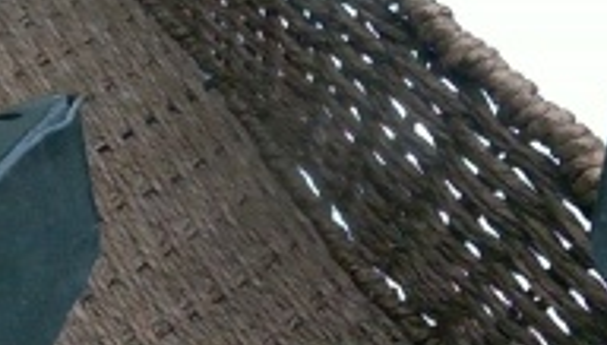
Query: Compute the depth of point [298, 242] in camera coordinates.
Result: ~25.6 centimetres
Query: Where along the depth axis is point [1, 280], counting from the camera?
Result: ~7.9 centimetres
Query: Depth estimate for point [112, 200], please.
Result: ~25.7 centimetres
